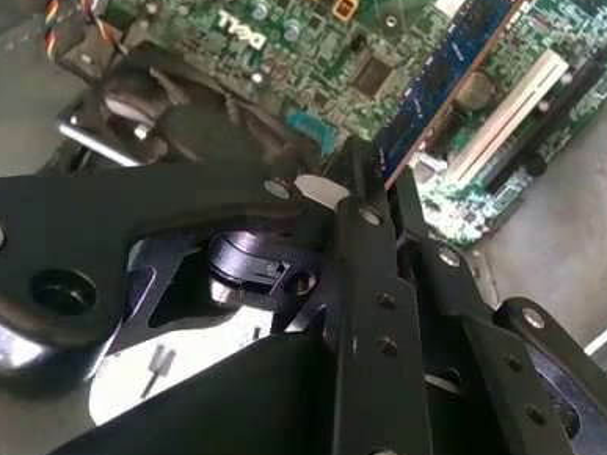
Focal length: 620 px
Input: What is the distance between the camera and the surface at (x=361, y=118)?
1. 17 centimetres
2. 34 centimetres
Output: 2
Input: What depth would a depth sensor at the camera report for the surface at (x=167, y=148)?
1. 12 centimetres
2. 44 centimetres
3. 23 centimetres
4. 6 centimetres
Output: 3
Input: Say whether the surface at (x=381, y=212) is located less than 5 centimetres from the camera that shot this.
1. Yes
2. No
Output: 2
